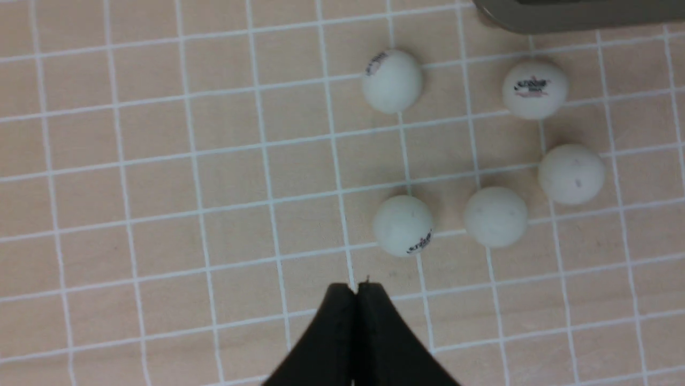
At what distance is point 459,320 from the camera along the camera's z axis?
13.09 inches

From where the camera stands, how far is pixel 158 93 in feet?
1.084

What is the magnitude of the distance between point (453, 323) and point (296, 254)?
4.62 inches

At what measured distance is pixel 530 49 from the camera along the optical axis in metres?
0.337

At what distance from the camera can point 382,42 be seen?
0.335 m

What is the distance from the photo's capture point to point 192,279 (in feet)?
1.075

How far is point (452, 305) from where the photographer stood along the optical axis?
1.091 ft

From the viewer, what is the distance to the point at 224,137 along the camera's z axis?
33.1 centimetres

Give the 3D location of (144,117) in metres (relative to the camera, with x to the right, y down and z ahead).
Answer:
(-0.136, -0.056, 0.330)

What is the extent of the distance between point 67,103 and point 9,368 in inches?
7.14

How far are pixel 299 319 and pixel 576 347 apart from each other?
0.191 meters

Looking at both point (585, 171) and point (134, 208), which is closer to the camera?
point (585, 171)

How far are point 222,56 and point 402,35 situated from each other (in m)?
0.125

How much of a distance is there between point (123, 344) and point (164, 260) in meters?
0.062

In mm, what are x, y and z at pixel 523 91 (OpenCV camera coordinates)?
(111, -67, 302)

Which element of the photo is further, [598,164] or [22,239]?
[22,239]

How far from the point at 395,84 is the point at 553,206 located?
141mm

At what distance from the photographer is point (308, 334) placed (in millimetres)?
90

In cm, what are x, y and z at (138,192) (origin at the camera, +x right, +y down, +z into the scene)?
(-14.0, -0.5, 32.8)

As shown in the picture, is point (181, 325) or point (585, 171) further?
point (181, 325)

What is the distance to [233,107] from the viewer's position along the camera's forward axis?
13.05 inches
